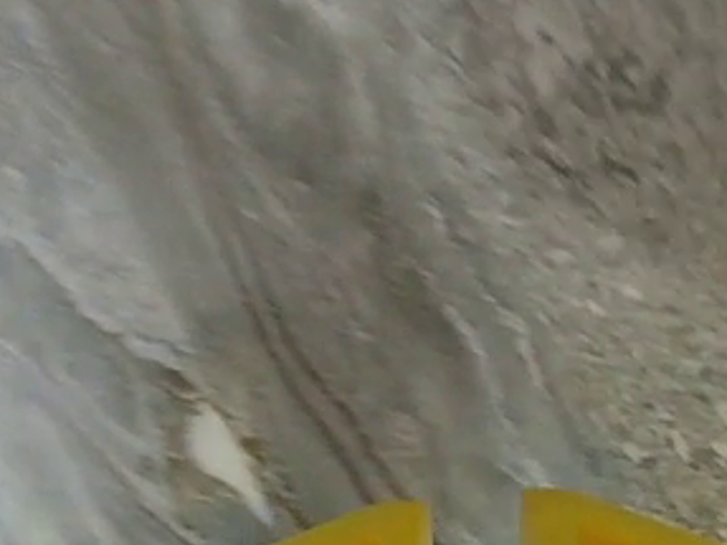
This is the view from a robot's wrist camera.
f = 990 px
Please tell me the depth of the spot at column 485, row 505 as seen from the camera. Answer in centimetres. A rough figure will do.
Around 12 cm
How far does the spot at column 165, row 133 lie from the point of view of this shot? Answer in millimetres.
Around 138 mm
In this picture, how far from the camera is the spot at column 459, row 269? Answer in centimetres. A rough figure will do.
Around 10 cm
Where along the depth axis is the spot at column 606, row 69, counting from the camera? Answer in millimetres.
Around 78 mm
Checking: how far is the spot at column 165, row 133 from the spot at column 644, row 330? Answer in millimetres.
Around 77 mm
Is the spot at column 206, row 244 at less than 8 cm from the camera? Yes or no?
No
